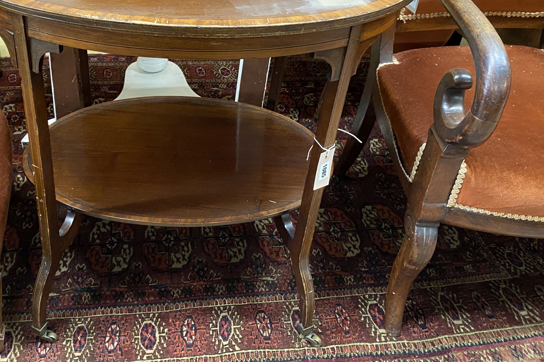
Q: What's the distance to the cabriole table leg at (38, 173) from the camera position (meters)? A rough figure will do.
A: It's 1.21 meters away.
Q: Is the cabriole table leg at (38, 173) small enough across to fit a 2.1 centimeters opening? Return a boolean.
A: false
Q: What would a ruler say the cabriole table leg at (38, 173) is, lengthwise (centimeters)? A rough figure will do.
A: Maybe 63 centimeters.
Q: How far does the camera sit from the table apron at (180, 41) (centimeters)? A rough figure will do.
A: Somewhere near 97 centimeters.
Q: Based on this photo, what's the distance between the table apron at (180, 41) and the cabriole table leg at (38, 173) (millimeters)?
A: The distance is about 428 millimeters.
